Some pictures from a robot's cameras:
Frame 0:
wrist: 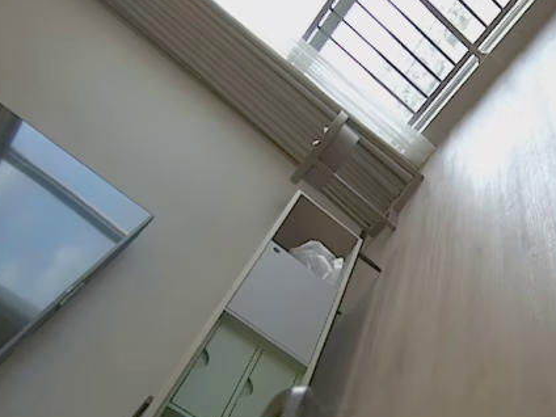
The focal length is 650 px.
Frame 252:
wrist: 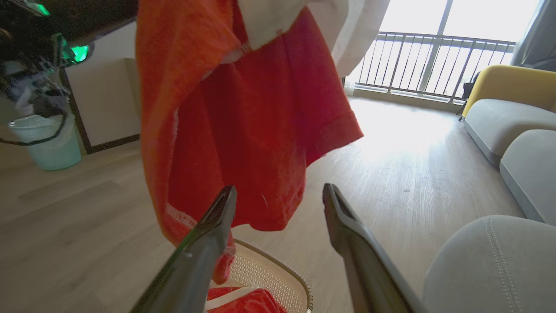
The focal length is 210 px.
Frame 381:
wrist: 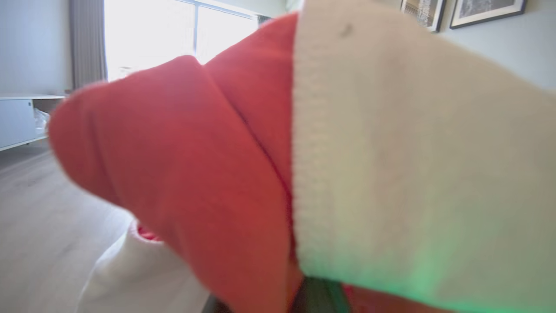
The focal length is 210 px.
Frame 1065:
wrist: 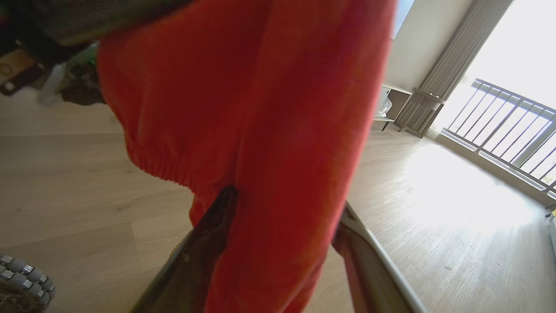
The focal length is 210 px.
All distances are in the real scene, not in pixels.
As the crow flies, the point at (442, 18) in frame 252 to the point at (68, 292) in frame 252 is 4.2 metres.
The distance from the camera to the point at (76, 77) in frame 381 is 2.7 metres.
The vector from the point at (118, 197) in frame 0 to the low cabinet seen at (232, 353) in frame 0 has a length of 1.0 metres.
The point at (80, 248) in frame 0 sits 2.4 metres from the camera.
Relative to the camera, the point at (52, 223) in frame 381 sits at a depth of 1.0 metres.
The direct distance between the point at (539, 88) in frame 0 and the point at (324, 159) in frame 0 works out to 1.2 metres.
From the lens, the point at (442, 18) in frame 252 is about 2.8 metres away.
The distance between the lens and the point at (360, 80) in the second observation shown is 3.6 metres.
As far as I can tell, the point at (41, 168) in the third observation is 1.6 metres from the camera.
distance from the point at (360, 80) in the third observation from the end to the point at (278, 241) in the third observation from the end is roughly 3.5 metres
